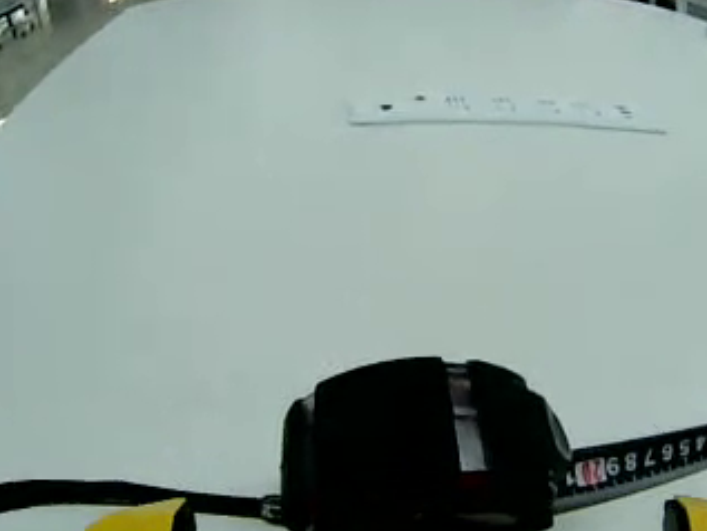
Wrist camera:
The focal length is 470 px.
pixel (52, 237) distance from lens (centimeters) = 29
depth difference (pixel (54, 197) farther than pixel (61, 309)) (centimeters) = 8
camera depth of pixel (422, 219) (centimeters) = 28
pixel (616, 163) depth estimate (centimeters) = 32
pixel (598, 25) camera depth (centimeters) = 59
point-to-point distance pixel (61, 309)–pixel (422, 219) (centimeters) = 23
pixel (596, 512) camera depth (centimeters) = 15
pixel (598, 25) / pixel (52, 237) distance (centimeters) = 75
